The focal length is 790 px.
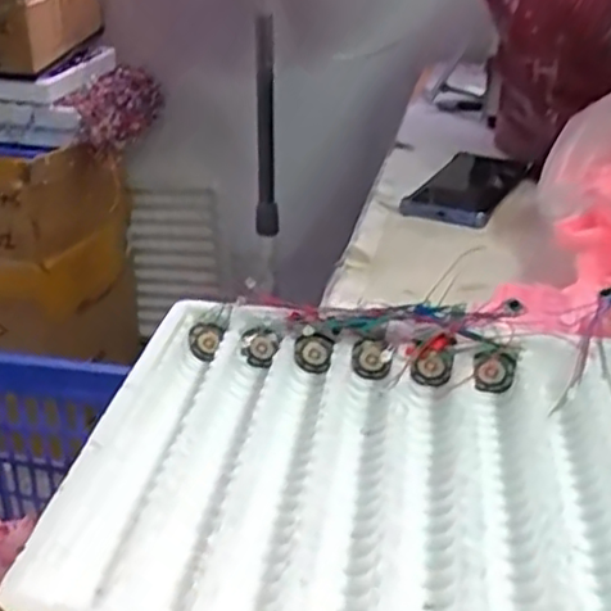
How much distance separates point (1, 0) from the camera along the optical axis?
4.004 feet

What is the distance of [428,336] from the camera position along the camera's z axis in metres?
0.45

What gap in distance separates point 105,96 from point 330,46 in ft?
1.48

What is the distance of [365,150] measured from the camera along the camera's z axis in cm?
124.8

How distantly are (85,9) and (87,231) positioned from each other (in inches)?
16.39

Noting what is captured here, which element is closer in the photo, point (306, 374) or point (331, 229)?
point (306, 374)

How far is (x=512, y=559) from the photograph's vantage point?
0.35 meters

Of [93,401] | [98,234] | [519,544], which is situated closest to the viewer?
[519,544]

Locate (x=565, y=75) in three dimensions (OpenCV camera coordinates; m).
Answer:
(0.240, -0.214, 0.774)

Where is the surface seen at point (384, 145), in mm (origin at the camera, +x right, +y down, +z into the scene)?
(116, -239, 1212)

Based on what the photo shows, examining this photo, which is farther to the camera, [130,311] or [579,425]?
[130,311]

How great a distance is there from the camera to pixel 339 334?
46.4 centimetres

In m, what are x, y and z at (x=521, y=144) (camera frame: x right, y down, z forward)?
(0.231, -0.174, 0.891)

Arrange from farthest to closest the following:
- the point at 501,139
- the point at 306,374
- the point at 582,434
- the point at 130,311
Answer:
the point at 130,311
the point at 501,139
the point at 306,374
the point at 582,434

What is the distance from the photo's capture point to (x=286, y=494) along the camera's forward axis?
0.38m

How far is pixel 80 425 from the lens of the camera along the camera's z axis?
1096mm

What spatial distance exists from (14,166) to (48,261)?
165 mm

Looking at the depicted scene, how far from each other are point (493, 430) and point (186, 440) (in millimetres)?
164

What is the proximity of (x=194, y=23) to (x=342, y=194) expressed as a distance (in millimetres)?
367

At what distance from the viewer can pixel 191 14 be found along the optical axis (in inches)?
50.08

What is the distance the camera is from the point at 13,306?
1.38 metres

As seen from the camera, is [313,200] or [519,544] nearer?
[519,544]

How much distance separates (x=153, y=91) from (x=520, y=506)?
4.241 feet
